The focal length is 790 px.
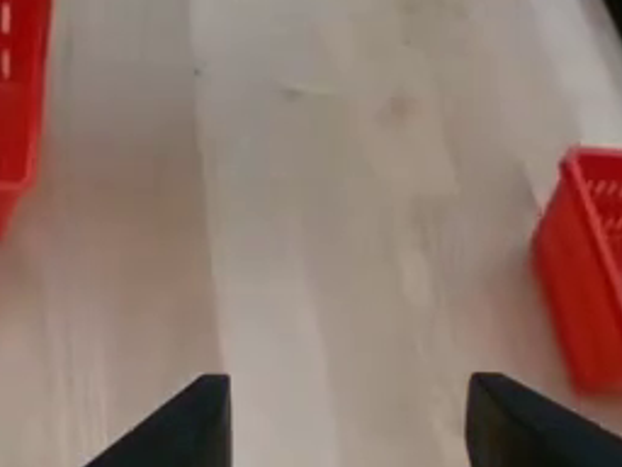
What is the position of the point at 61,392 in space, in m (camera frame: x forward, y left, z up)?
(0.304, 0.098, -0.063)

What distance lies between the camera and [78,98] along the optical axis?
386 mm

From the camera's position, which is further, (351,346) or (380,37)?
(380,37)

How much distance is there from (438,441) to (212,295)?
0.118 meters

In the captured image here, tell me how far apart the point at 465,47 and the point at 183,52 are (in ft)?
0.594

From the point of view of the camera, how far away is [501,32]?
0.521 metres

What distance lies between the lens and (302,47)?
455mm

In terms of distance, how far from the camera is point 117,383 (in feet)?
1.030

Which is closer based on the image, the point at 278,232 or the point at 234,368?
the point at 234,368

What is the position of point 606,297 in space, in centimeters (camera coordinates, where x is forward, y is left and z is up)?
(34.8, -12.8, -2.8)

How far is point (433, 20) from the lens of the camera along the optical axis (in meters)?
0.506

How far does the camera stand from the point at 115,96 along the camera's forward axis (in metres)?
0.394

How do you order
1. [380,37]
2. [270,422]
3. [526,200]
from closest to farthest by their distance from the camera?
[270,422], [526,200], [380,37]

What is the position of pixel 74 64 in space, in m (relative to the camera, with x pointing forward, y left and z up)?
(0.396, 0.120, 0.085)

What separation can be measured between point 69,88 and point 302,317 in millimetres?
162

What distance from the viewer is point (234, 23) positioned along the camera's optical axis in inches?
17.68

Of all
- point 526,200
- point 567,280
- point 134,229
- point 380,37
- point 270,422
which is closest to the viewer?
point 270,422

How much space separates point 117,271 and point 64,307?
0.029 m

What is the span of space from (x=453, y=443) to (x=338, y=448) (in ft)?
0.176

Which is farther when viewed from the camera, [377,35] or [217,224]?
[377,35]

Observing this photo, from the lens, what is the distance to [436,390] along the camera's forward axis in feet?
1.176

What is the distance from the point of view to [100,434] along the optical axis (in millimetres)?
301

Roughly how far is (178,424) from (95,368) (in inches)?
9.58
